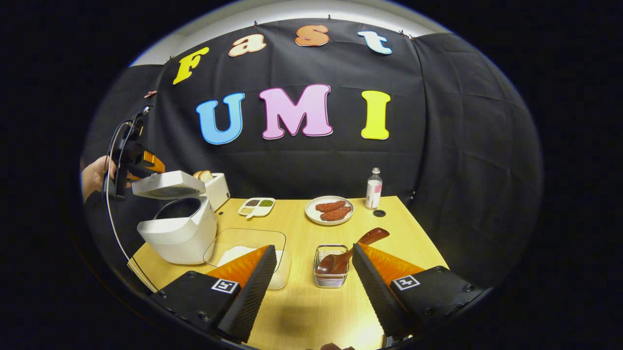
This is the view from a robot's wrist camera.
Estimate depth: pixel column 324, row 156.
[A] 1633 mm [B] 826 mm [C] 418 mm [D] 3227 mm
[B]
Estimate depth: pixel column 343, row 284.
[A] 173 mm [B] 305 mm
[B]
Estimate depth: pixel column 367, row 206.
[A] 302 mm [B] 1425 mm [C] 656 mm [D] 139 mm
[C]
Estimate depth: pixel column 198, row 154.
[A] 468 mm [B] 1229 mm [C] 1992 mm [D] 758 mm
[D]
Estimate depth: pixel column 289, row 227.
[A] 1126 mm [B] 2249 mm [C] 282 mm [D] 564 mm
[D]
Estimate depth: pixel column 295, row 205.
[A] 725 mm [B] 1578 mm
[A]
